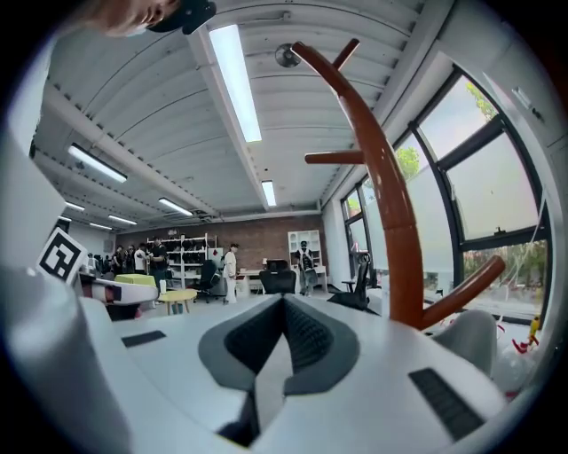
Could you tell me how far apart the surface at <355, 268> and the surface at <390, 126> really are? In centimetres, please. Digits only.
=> 318
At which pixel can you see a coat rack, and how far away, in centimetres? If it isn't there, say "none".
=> <390, 204>, 10 centimetres
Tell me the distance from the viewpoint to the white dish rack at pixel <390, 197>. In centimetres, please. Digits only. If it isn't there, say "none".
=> none
